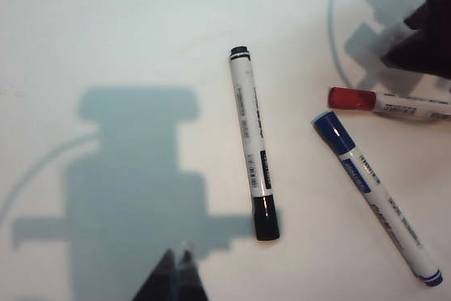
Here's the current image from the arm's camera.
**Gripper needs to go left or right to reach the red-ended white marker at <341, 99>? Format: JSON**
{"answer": "right"}

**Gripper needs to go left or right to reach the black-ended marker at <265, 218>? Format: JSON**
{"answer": "right"}

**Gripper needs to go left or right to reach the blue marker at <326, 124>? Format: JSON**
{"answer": "right"}

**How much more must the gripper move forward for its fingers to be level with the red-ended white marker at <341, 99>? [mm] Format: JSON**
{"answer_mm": 187}

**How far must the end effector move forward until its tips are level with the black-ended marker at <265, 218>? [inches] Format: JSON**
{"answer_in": 5.3}

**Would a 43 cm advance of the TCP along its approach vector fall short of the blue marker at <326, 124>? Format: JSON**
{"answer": false}

